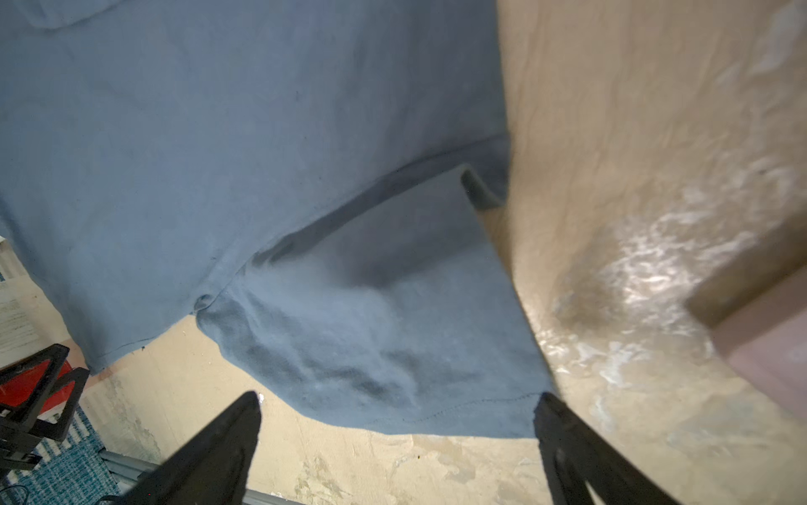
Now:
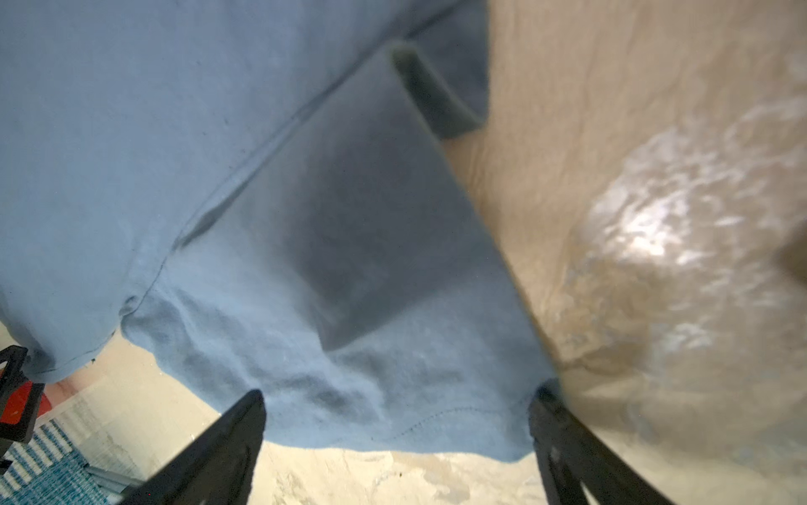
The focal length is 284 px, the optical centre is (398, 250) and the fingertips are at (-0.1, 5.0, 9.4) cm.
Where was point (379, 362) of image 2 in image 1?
[415, 361]
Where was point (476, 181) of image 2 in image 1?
[496, 237]
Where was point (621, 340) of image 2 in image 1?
[592, 352]
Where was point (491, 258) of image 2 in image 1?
[507, 291]
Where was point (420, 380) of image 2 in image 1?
[446, 378]
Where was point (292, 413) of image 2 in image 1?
[338, 397]
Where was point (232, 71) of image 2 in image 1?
[330, 147]
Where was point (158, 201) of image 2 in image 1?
[249, 225]
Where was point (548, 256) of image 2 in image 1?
[543, 291]
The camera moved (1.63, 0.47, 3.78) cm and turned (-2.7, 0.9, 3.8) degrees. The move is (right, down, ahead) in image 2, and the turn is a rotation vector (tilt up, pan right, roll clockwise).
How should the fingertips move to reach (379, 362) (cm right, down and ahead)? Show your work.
Match in image 1: (415, 361)
Lens distortion: small
Without the rotation = (415, 361) rotated by (2.7, -0.9, -3.8) degrees = (417, 345)
Parallax in x = 417 - 379 = 38 px
Pixels from centre = 417 - 398 = 19 px
Depth = (focal length * move right - pixels from centre * move ahead) / parallax = (284 * 1.63 - 19 * 3.78) / 38 = (462.92 - 71.82) / 38 = 391.1 / 38 = 10.3 cm
Right of the camera ≈ -0.7 cm
Down from the camera ≈ 3.8 cm
From the fingertips = (right, down, depth) - fingertips = (-0.7, 3.8, 10.3) - (-0.1, 5.0, 9.4) = (-0.6, -1.2, 0.9) cm
Between the fingers? maybe
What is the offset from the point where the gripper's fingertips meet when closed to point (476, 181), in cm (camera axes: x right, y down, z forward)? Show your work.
Match in image 1: (496, 237)
Lens distortion: small
Without the rotation = (496, 237) rotated by (2.7, -0.9, -3.8) degrees = (490, 217)
Parallax in y = 217 - 181 = 36 px
Pixels from centre = 217 - 250 = -33 px
Depth = (focal length * move down - pixels from centre * move ahead) / parallax = (284 * 0.47 - (-33) * 3.78) / 36 = (133.48 - (-124.74)) / 36 = 258.22 / 36 = 7.2 cm
Right of the camera = (x - centre x) * depth / focal length = (476 - 398) * 7.2 / 284 = 2.0 cm
Down from the camera = (y - centre y) * depth / focal length = (181 - 250) * 7.2 / 284 = -1.7 cm
From the fingertips = (right, down, depth) - fingertips = (2.0, -1.7, 7.2) - (-0.1, 5.0, 9.4) = (2.1, -6.7, -2.2) cm
Between the fingers? no
